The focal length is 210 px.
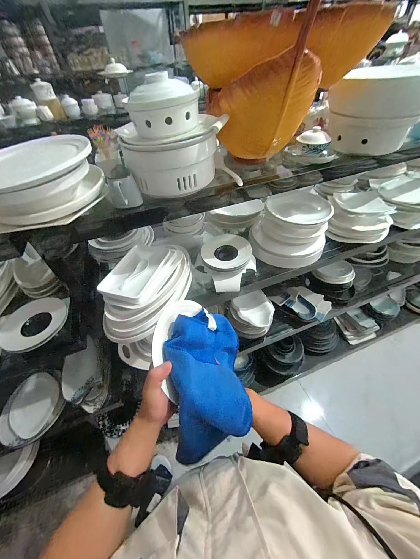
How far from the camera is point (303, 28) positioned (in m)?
0.399

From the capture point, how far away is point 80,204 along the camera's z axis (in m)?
0.580

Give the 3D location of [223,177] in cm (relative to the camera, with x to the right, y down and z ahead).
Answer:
(4.6, -34.1, 71.5)

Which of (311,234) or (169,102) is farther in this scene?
(311,234)

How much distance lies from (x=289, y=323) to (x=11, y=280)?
127.3 centimetres

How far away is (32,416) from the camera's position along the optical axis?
0.885 metres

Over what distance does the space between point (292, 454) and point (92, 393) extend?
847 millimetres

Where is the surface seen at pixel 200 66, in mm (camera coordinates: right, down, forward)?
(-32, -702, 704)

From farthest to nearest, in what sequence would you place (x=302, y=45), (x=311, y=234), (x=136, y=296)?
(x=311, y=234), (x=136, y=296), (x=302, y=45)

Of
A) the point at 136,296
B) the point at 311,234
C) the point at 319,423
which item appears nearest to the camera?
the point at 136,296

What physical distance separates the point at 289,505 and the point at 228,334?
0.296 m

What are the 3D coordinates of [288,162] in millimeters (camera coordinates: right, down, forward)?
(301, -451, 821)

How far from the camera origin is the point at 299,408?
1.461m

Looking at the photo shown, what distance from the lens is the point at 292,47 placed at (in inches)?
16.62

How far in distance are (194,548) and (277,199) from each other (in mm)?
942

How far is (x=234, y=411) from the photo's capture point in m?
0.369

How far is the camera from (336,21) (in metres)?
0.489

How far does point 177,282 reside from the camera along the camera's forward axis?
0.788 metres

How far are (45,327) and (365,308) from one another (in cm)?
192.0

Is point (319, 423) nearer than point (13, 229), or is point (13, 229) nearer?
point (13, 229)

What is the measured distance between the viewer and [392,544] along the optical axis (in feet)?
0.637

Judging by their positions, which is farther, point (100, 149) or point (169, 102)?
point (100, 149)

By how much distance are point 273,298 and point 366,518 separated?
0.946 m
